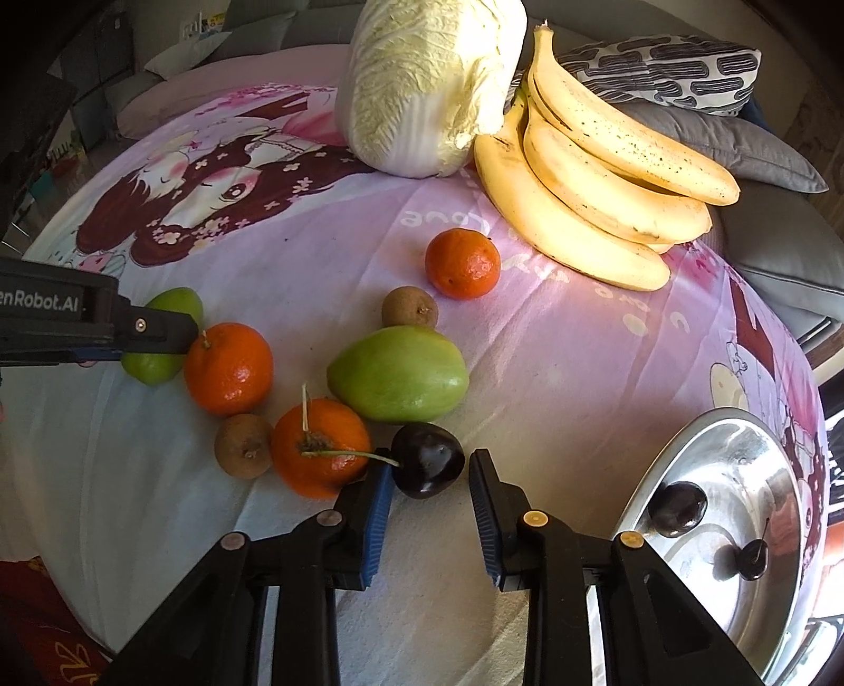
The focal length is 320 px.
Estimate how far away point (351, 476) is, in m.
0.101
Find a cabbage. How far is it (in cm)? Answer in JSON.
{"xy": [438, 96], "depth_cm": 13.1}
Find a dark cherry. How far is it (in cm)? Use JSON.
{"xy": [432, 458], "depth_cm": 11.1}
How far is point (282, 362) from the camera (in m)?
0.137
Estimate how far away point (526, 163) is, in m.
0.170
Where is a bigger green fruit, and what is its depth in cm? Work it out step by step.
Position in the image: (402, 374)
Endpoints: (327, 380), (466, 369)
Apparent span = √((466 - 327)² + (380 - 369)²) = 139 px
Physical span ≈ 5.3 cm
Distance from the camera = focal length × physical span / apparent span = 320 × 5.3 / 139 = 12.2 cm
